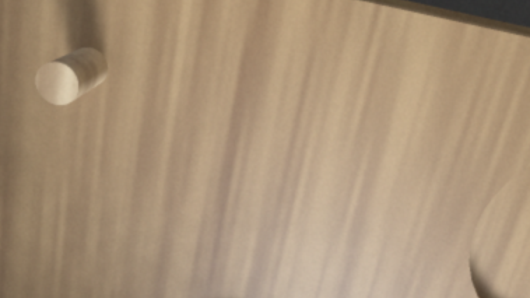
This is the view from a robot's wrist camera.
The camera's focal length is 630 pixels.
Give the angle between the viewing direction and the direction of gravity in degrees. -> 19°
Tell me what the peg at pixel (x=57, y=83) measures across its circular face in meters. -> 0.008 meters
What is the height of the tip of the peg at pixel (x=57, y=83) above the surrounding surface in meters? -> 0.016 meters
